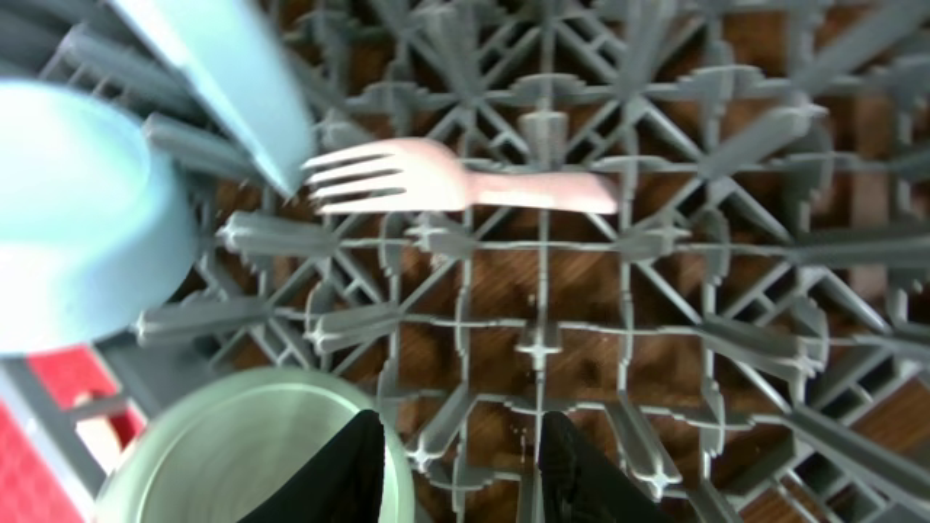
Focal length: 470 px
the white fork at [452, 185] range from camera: 151 millimeters.
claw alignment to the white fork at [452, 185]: 3 millimeters to the left, 30 millimeters up.
